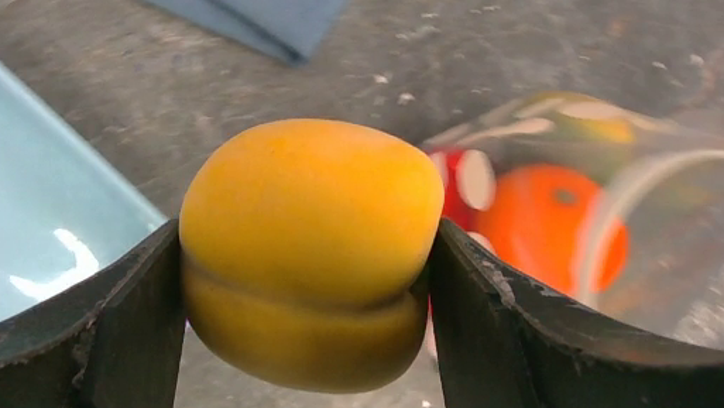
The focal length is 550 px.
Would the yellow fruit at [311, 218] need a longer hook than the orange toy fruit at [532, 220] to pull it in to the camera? no
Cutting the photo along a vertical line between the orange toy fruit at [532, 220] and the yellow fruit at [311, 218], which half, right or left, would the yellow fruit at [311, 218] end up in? left
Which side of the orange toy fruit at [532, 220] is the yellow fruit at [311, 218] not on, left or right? right
